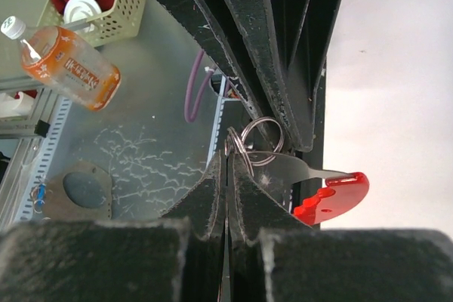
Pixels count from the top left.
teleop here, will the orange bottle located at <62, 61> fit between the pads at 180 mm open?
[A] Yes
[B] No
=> A
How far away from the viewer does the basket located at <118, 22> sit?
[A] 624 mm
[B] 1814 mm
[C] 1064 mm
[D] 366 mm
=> A
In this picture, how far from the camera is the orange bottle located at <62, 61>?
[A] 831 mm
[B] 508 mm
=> B
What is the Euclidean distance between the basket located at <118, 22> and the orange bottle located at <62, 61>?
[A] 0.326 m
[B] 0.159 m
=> B
